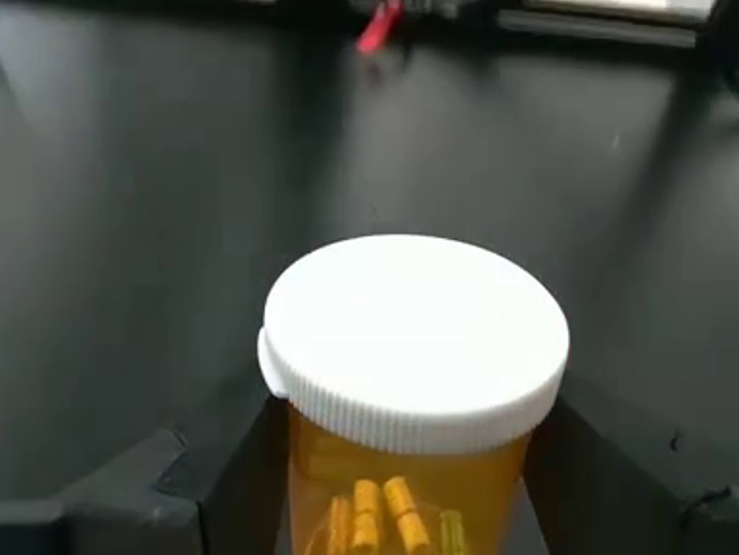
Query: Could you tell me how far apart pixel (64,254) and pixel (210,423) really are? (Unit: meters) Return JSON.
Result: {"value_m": 0.293}
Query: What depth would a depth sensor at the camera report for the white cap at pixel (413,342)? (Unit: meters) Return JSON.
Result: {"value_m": 0.086}
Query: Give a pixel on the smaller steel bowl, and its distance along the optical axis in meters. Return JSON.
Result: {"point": null, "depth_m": null}
